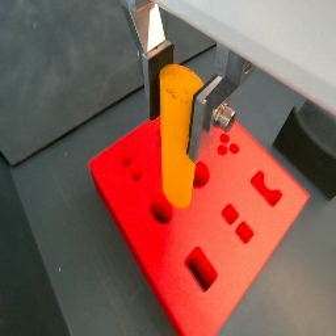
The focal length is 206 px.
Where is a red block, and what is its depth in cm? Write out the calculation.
Position in the image: (199, 223)
Edges: (134, 255), (283, 168)
Span in pixels = √((283 − 134)² + (255 − 168)²) = 173 px
Real span ≈ 24.0 cm
Distance from the camera = focal length × real span / span in pixels = 206 × 24.0 / 173 = 28.6 cm
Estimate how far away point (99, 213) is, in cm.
31.7
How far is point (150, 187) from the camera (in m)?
0.286
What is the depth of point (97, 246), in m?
0.295
